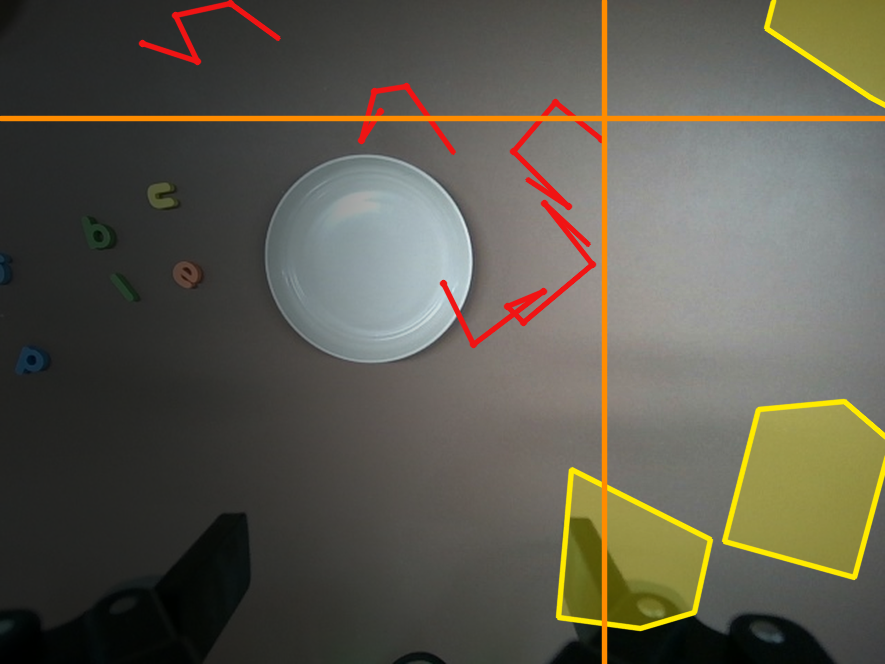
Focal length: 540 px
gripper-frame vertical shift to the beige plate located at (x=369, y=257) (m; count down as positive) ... -0.092
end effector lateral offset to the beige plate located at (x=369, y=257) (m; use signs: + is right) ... -0.061
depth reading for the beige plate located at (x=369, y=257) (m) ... 0.532
